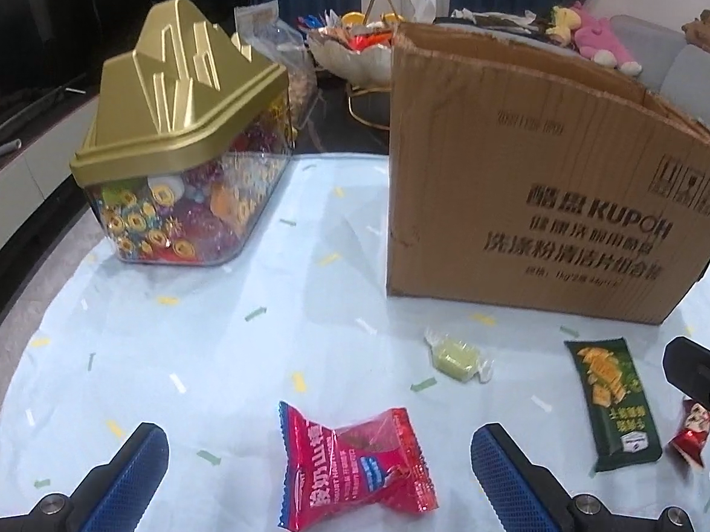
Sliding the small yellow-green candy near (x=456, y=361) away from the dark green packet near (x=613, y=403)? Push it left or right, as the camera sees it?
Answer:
left
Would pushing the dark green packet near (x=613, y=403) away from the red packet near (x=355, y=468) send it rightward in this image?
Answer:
yes
